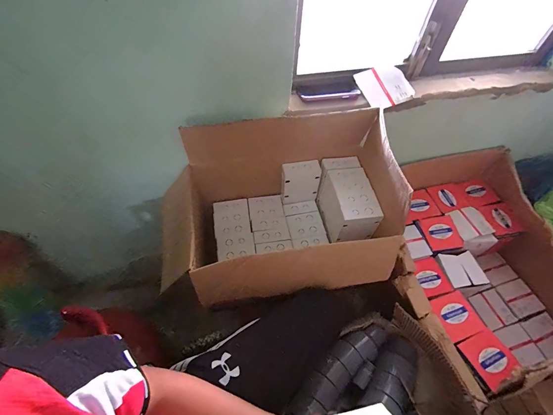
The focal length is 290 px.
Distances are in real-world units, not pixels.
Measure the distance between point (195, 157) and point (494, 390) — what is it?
0.879m

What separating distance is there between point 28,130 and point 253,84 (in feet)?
1.280

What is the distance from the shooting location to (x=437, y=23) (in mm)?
712

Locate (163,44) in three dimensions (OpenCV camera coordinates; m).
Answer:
(-0.157, -0.226, 0.405)

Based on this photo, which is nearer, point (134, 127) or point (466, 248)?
point (134, 127)

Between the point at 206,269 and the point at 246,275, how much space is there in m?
0.087

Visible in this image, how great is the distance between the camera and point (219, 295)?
24.59 inches

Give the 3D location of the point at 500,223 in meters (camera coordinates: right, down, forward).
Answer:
(0.796, 0.055, 1.033)

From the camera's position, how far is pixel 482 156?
1014mm

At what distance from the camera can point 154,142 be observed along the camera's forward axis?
0.573 m

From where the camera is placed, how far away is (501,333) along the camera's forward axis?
0.988 m

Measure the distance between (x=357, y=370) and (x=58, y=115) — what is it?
0.805m

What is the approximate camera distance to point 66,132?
39.4 centimetres

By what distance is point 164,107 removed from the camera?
514 millimetres

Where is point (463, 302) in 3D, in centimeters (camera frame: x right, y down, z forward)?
(54.4, 27.5, 84.5)

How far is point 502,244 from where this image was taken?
44.39 inches

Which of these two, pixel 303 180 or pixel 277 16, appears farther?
pixel 303 180

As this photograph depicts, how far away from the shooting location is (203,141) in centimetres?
66.0

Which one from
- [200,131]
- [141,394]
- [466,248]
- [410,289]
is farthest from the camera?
[466,248]

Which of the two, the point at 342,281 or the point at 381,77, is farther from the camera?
the point at 381,77

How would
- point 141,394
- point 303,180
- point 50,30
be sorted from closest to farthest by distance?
point 50,30
point 141,394
point 303,180

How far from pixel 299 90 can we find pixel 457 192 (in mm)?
756

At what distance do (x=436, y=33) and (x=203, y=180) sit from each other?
70.0 centimetres
